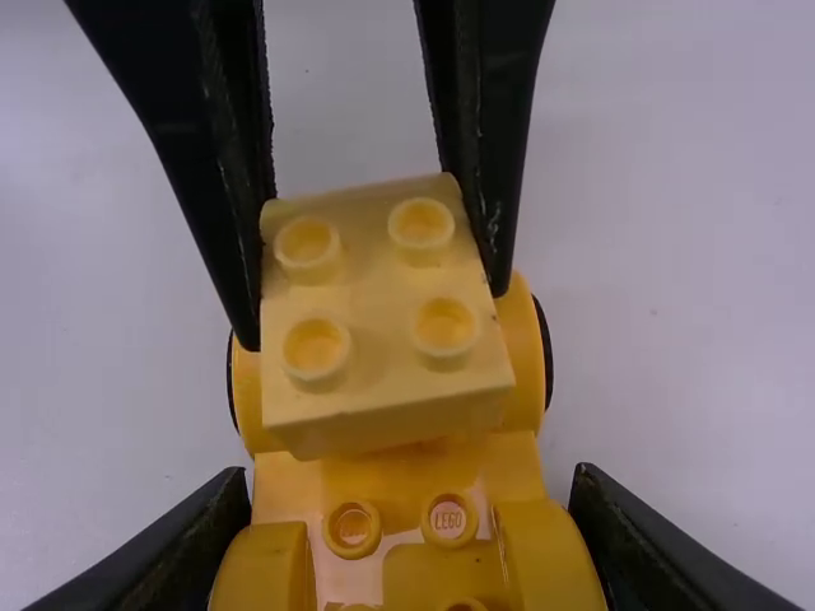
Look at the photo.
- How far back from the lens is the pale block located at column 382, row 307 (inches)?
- 2.9 in
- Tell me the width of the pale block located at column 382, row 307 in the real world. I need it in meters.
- 0.034 m
